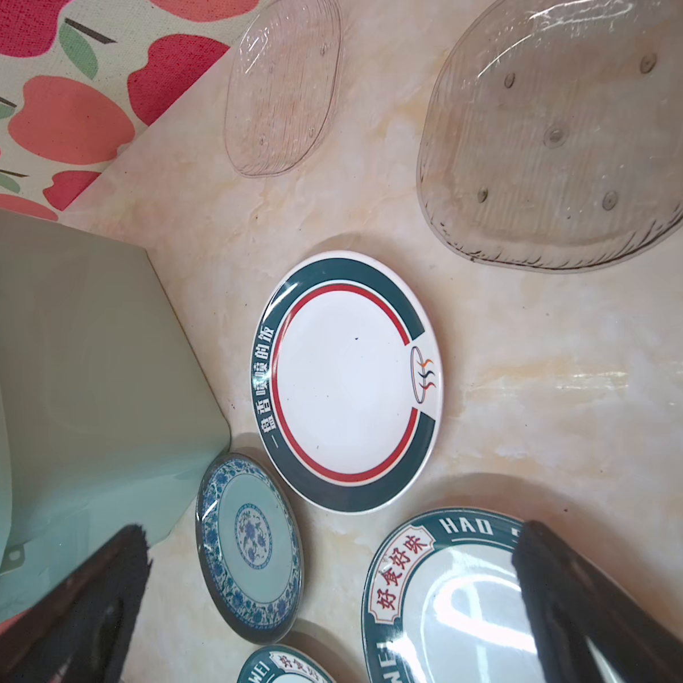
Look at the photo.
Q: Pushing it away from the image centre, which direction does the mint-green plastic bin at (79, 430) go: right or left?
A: left
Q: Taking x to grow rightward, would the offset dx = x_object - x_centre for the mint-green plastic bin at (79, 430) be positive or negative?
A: negative
